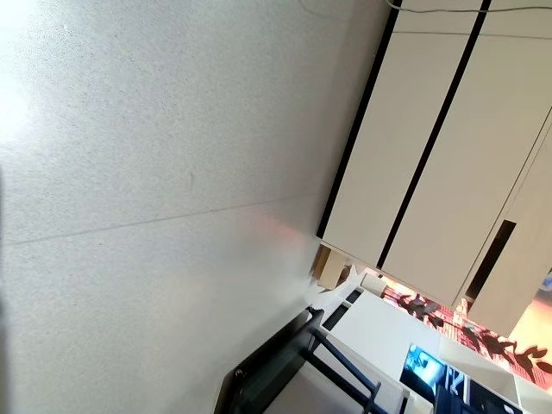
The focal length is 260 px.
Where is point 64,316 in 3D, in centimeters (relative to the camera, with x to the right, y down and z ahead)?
(-32.4, 18.1, 44.1)

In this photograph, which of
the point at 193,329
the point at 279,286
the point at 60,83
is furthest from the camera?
the point at 279,286

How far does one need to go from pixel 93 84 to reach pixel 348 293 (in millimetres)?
2007

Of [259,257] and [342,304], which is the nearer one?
[259,257]

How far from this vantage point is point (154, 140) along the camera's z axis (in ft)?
1.540

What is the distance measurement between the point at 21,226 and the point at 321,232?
1010 millimetres

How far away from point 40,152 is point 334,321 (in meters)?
1.795

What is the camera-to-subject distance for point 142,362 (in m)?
0.605

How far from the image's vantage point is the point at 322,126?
903mm

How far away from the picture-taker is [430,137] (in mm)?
906

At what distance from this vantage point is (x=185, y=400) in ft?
2.538

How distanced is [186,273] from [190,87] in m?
0.416

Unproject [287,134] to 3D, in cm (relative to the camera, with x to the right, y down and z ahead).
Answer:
(10.3, -22.7, 76.3)

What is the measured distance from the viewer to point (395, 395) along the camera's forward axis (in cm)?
129.6

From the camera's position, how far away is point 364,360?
1.463m

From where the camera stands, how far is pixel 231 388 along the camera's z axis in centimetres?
94.4

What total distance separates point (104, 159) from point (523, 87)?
3.795 ft

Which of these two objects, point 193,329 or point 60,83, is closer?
point 60,83

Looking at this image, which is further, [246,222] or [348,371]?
[348,371]

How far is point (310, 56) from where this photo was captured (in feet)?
2.404

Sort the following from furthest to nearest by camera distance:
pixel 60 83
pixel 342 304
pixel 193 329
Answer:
pixel 342 304, pixel 193 329, pixel 60 83

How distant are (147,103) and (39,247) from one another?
284 millimetres

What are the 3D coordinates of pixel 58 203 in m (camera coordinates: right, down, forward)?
(-0.293, -0.010, 0.388)
